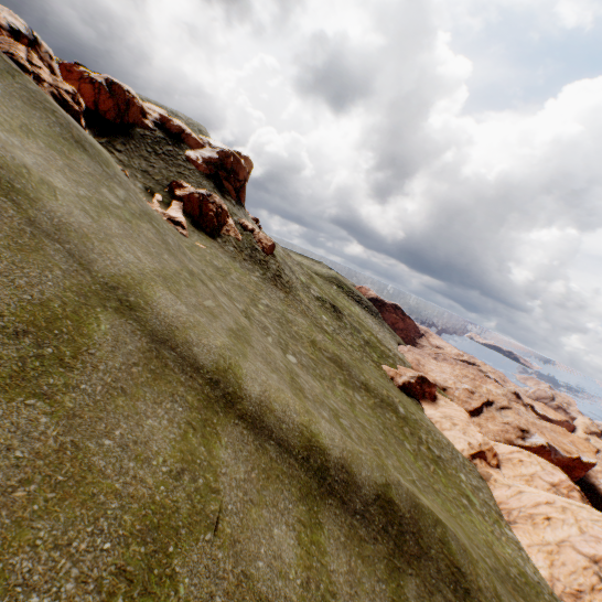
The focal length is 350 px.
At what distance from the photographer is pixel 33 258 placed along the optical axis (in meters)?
6.48

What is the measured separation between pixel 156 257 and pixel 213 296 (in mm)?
4065

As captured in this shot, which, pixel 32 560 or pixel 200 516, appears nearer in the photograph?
pixel 32 560

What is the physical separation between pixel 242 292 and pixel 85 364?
2155 centimetres

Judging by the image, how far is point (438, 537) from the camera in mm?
11773

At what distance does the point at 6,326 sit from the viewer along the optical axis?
5109 millimetres

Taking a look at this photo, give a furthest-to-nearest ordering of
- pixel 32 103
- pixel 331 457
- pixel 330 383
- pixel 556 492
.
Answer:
pixel 556 492 → pixel 330 383 → pixel 32 103 → pixel 331 457

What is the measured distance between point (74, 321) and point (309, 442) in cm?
679

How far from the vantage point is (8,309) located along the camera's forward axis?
209 inches

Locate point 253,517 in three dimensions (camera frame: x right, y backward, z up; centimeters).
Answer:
(-91, -659, -410)

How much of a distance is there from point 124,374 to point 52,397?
1.46 m

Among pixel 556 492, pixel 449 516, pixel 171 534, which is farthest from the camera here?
pixel 556 492

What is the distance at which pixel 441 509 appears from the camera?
19.0 m

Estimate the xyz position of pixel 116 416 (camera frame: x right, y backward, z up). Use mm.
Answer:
(-3039, -5713, -1894)

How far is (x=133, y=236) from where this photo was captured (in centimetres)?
1268

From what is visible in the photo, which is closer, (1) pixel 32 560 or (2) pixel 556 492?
(1) pixel 32 560

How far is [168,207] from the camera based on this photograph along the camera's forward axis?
31239mm

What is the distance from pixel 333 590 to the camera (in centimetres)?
704

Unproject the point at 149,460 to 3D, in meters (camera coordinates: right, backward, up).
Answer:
(-2.45, -5.59, -2.57)

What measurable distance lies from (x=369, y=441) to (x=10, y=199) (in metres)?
18.5

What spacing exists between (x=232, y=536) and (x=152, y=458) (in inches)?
73.5

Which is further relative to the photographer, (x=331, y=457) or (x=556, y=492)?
(x=556, y=492)

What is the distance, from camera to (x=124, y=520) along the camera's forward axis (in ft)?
15.0
